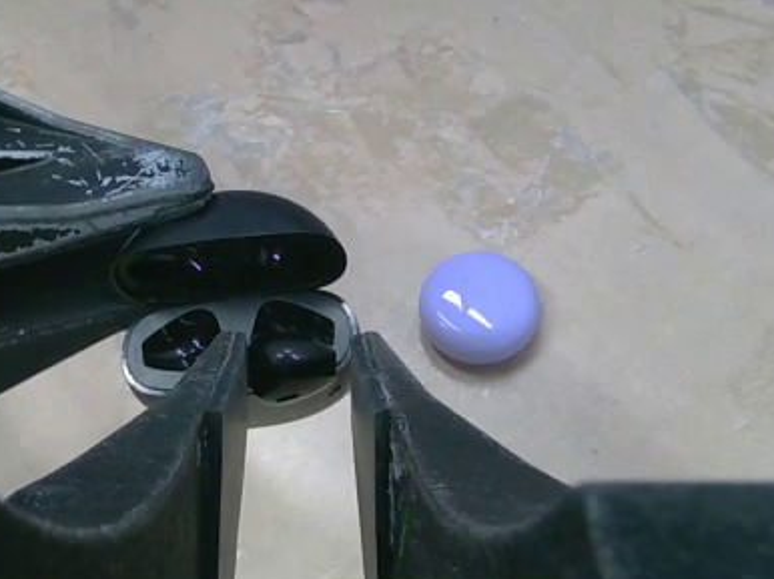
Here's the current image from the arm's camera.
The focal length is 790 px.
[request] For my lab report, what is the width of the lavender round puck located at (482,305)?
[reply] approximately 0.048 m
